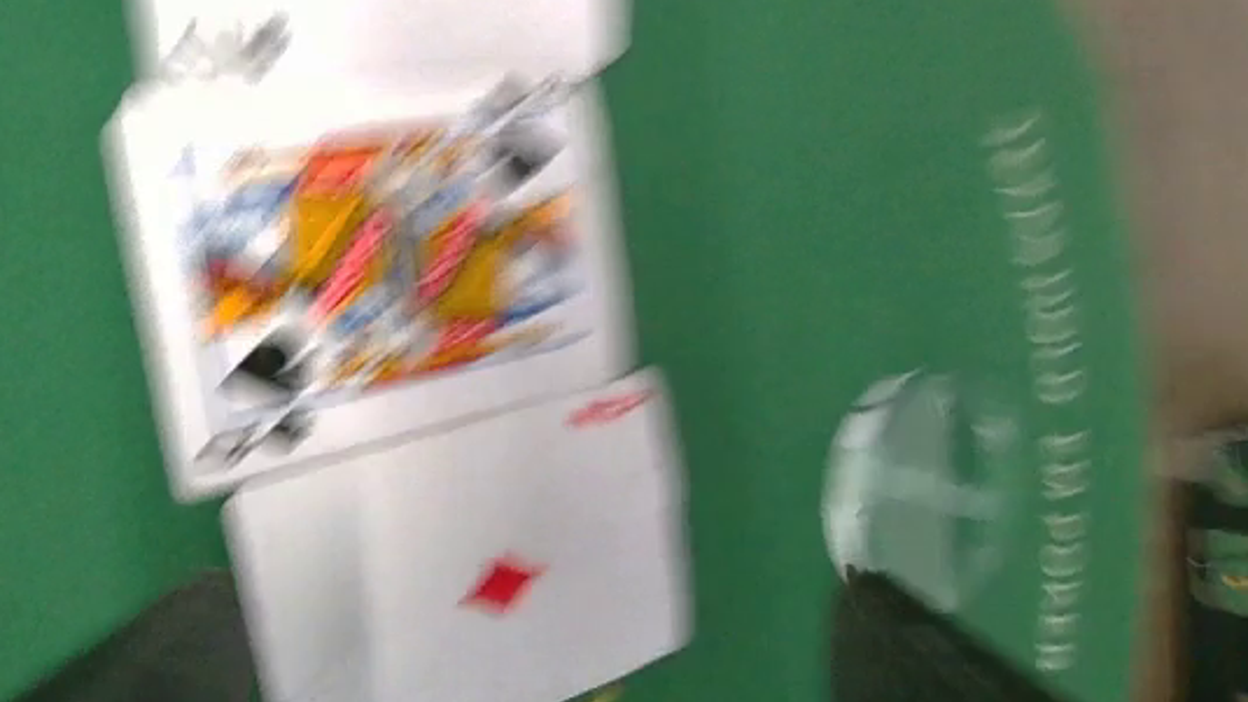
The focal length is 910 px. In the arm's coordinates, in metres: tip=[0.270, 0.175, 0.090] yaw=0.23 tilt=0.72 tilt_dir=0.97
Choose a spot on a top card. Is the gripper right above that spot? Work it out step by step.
Top card: pixel (362, 267)
Spot straight below the gripper: (321, 506)
Gap right in the image ≈ 0.006 m
Gap up in the image ≈ 0.041 m
Image right, in the arm's axes = (cos(yaw), sin(yaw)) = (cos(0.23), sin(0.23)) = (0.974, 0.228)
Image up, in the arm's axes = (-sin(yaw), cos(yaw)) = (-0.228, 0.974)
Move = gap right × image right + gap up × image up = 0.006 × (0.974, 0.228) + 0.041 × (-0.228, 0.974) = (-0.004, 0.041) m
Target = tip + move = (0.270, 0.175) + (-0.004, 0.041) = (0.266, 0.216) m
Length of the move = √((-0.004)² + 0.041²) = 0.041 m
Lined up (within 0.02 m)? 0.041 ≥ 0.02, so no
